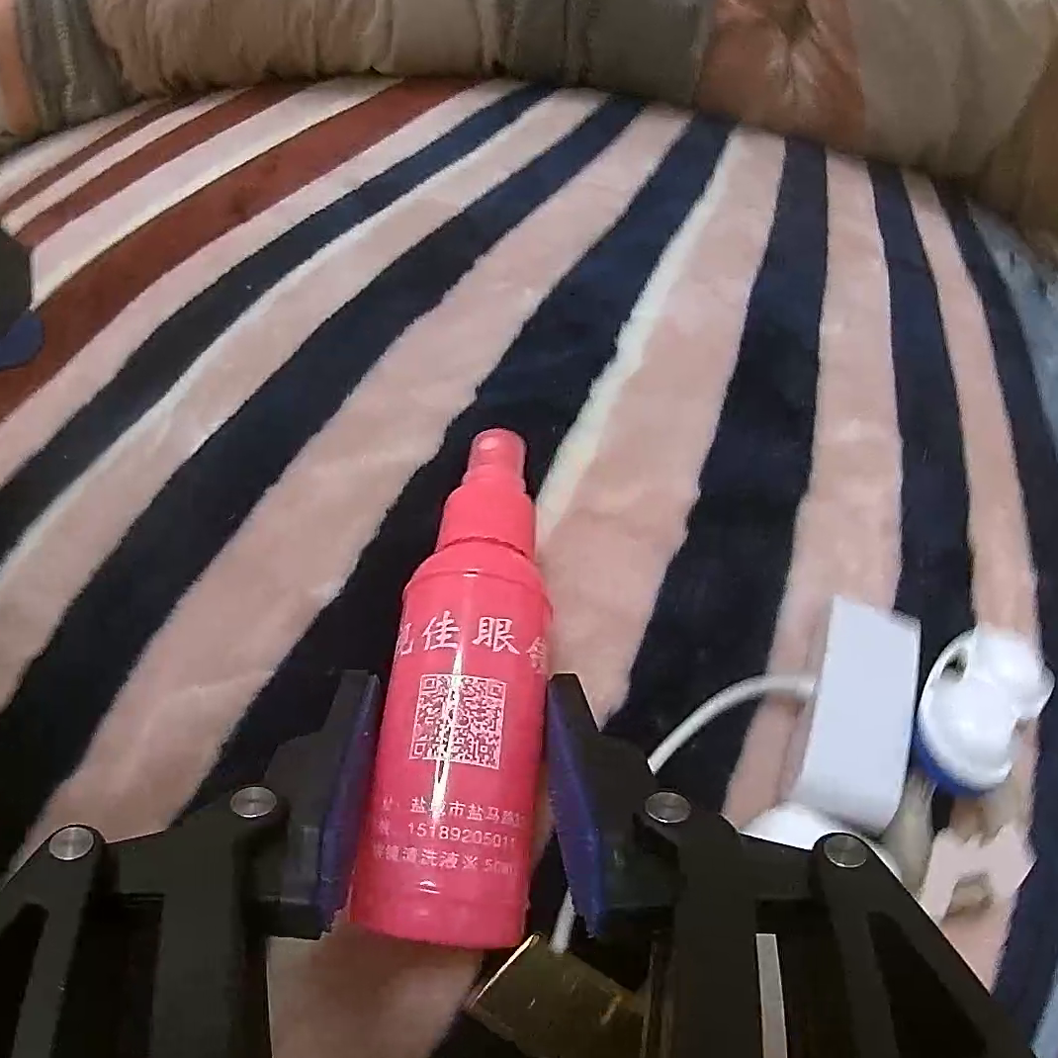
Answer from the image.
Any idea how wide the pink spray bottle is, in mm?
about 29 mm
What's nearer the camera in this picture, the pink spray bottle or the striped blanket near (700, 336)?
the pink spray bottle
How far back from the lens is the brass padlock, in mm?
about 81 mm
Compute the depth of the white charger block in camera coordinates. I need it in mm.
about 108 mm
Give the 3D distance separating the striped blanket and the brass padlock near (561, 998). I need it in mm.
about 201 mm
